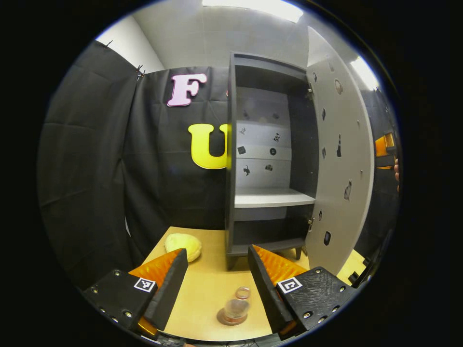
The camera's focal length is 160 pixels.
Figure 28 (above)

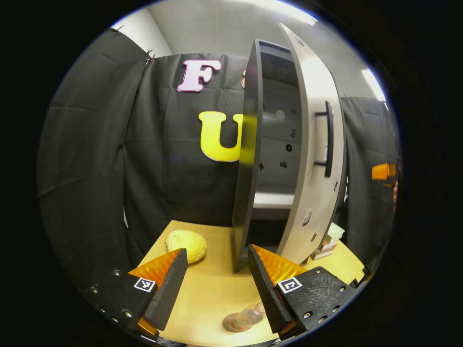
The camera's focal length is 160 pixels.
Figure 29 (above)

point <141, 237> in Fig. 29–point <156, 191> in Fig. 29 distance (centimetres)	48.4
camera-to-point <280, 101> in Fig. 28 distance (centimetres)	79.5
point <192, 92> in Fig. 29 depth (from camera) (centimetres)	83.7
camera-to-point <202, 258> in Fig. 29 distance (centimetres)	55.6
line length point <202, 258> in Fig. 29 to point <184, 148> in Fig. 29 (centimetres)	67.9
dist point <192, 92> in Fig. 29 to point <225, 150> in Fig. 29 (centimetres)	49.1
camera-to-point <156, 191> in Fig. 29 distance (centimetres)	90.8
